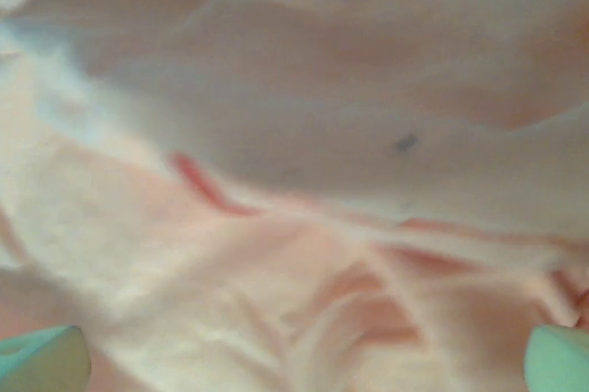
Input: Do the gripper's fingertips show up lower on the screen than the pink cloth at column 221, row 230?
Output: Yes.
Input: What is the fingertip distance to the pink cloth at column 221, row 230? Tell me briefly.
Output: 11.9 centimetres, roughly.
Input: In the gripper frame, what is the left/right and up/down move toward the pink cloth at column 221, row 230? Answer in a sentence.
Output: Move 3.8 centimetres left and 3.8 centimetres down.
